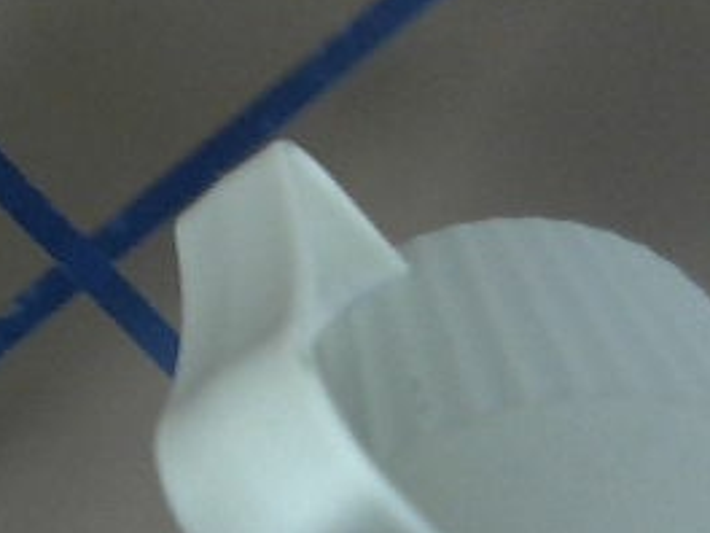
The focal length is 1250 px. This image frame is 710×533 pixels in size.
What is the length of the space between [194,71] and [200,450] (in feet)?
0.645

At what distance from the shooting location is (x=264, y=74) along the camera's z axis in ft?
0.988

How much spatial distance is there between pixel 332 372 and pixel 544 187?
17.4 cm

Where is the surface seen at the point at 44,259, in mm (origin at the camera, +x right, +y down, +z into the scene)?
(-78, -2, 309)

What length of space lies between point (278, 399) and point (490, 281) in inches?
2.44

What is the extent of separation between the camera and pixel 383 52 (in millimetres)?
304

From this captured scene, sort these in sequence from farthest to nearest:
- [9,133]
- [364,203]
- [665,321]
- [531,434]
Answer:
[364,203], [9,133], [665,321], [531,434]

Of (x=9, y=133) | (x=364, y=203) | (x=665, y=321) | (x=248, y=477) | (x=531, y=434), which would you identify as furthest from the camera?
(x=364, y=203)

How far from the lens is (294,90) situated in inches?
11.96

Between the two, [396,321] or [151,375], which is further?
[151,375]

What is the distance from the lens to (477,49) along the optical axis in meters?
0.308

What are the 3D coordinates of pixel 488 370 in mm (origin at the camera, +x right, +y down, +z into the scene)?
(15, 12, 147)

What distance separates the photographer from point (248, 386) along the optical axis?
11.5cm

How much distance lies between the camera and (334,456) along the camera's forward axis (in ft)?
0.366

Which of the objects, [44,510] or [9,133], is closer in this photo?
[9,133]

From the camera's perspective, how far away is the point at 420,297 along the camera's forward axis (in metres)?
0.168

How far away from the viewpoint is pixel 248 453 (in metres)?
0.112

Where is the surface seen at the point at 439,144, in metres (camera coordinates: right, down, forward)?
(0.020, -0.030, 0.315)

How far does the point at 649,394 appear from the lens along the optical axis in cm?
14.1

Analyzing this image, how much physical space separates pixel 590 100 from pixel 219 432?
222 mm

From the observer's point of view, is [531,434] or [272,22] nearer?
[531,434]

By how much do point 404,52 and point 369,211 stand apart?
0.134 ft

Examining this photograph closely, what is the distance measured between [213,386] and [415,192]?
0.670ft
